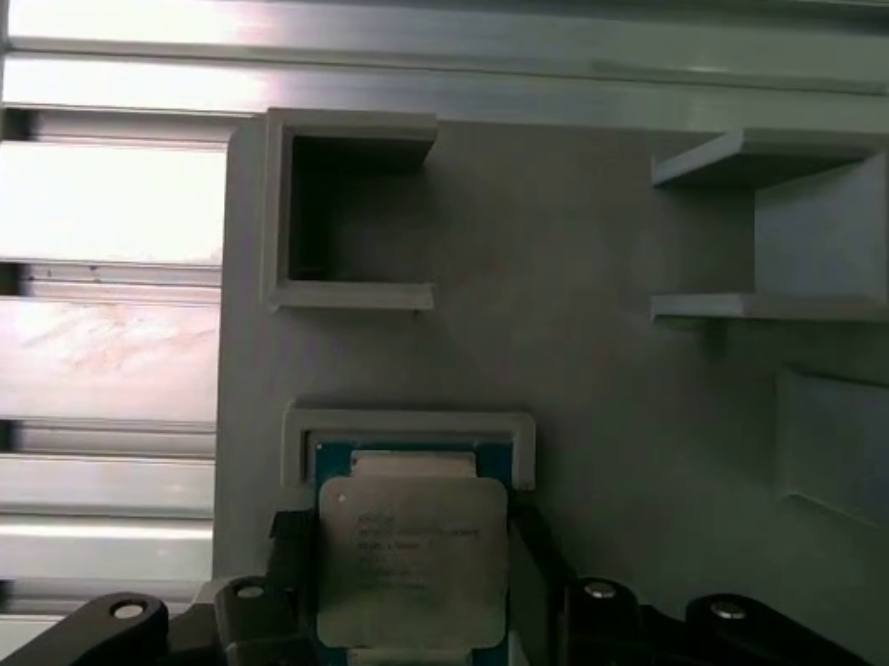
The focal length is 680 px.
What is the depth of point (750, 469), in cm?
17.0
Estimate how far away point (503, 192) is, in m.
0.170
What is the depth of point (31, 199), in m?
0.172
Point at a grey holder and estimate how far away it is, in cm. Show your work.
Position in the image: (821, 191)
Edges: (776, 131), (776, 318)
Size in pixels = 318 - 131 = 187 px
True size ≈ 3.8 cm
Distance = focal length * true size / size in pixels = 680 * 3.8 / 187 = 13.8 cm
